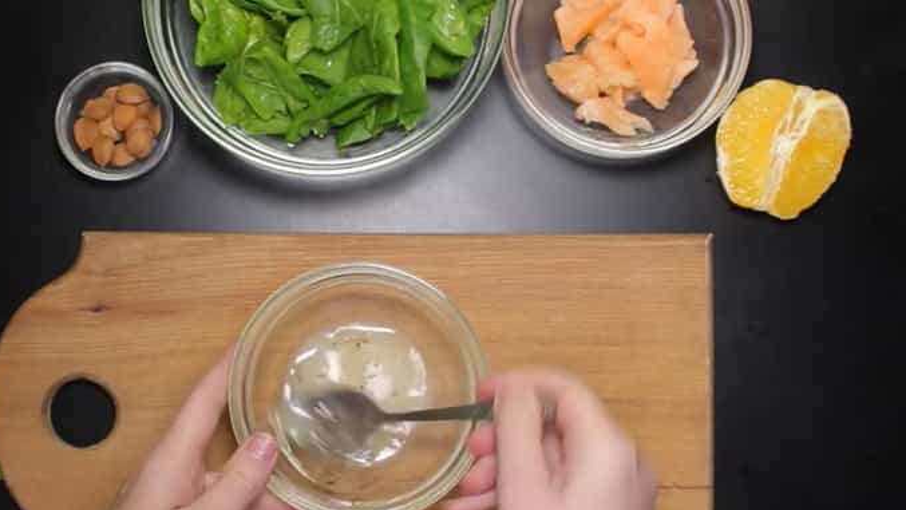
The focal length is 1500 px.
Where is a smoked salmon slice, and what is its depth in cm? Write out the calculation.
Location: (612, 117)
Opposite edges: (578, 106), (653, 130)
Size in the image = sqrt((653 - 578)**2 + (130 - 106)**2) = 79 px
Real size ~ 4.2 cm
Distance from the camera = focal length * real size / size in the image = 1500 * 4.2 / 79 = 79.7 cm
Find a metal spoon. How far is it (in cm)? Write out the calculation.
Location: (370, 416)
Opposite edges: (313, 418), (490, 412)
Size in the image = sqrt((490 - 313)**2 + (418 - 412)**2) = 177 px
Real size ~ 8.6 cm
Distance from the camera = focal length * real size / size in the image = 1500 * 8.6 / 177 = 72.9 cm
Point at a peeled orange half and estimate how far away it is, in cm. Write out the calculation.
Location: (782, 146)
Opposite edges: (732, 202), (830, 93)
Size in the image = sqrt((830 - 732)**2 + (202 - 93)**2) = 147 px
Real size ~ 7.8 cm
Distance from the camera = focal length * real size / size in the image = 1500 * 7.8 / 147 = 79.6 cm
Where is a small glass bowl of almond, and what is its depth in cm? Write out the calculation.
Location: (114, 122)
Opposite edges: (86, 174), (142, 68)
Size in the image = sqrt((142 - 86)**2 + (174 - 68)**2) = 120 px
Real size ~ 6.5 cm
Distance from the camera = focal length * real size / size in the image = 1500 * 6.5 / 120 = 81.2 cm
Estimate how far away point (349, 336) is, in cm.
75.4
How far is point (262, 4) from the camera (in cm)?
76.8
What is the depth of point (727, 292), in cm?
81.5
